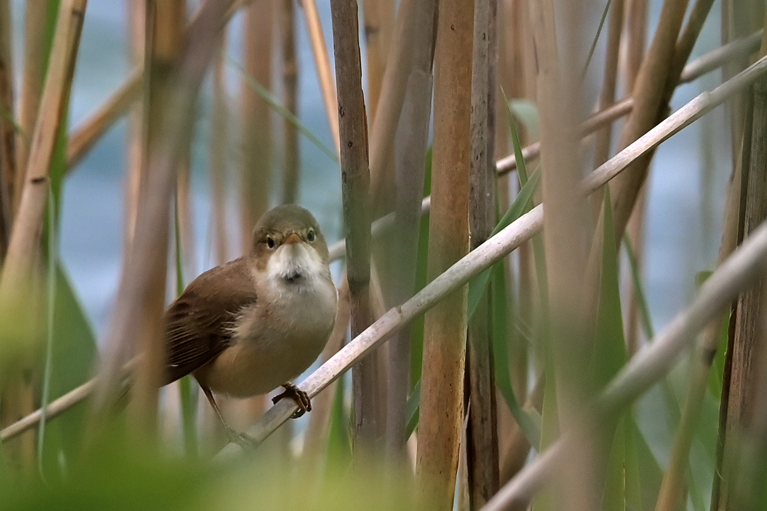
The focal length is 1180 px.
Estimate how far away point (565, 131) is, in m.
0.21
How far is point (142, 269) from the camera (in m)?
0.21
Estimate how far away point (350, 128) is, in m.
0.27
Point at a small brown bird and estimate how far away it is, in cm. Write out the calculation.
Pixel: (257, 315)
Opposite edges: (206, 395), (317, 225)
Apparent size = √((317 − 206)² + (395 − 225)²) = 203 px
Physical size ≈ 6.0 cm
Distance = focal length × physical size / apparent size = 1180 × 6.0 / 203 = 34.9 cm
